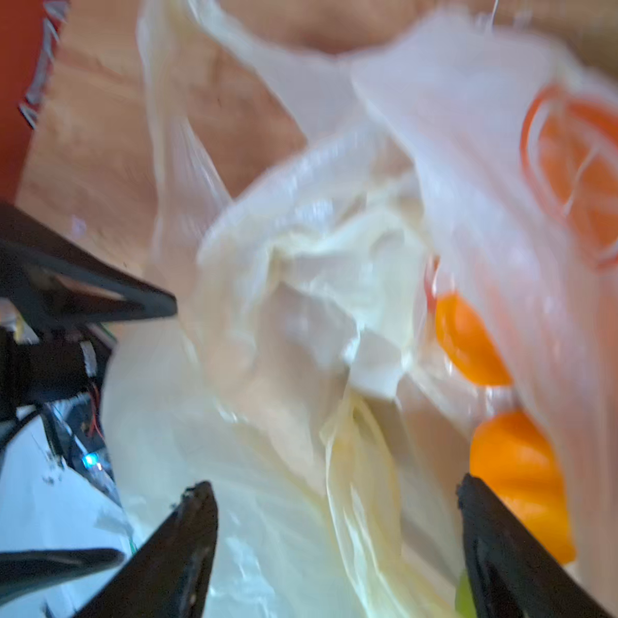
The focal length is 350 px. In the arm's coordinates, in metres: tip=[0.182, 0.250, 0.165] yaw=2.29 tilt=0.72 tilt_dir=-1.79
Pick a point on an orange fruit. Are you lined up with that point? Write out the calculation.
Orange fruit: pixel (460, 331)
Going straight down, the gripper lands at: (442, 402)
Error right in the picture ≈ 0.019 m
Error up in the picture ≈ 0.043 m
Picture right, in the arm's axes = (cos(yaw), sin(yaw)) = (cos(2.29), sin(2.29)) = (-0.659, 0.752)
Picture up, in the arm's axes = (-sin(yaw), cos(yaw)) = (-0.752, -0.659)
Move = error right * picture right + error up * picture up = 0.019 * (-0.659, 0.752) + 0.043 * (-0.752, -0.659) = (-0.045, -0.014) m
Target = tip + move = (0.182, 0.250) + (-0.045, -0.014) = (0.137, 0.236) m
Distance to move = sqrt((-0.045)^2 + (-0.014)^2) = 0.047 m
Lined up (within 0.02 m)? 0.047 >= 0.02, so no
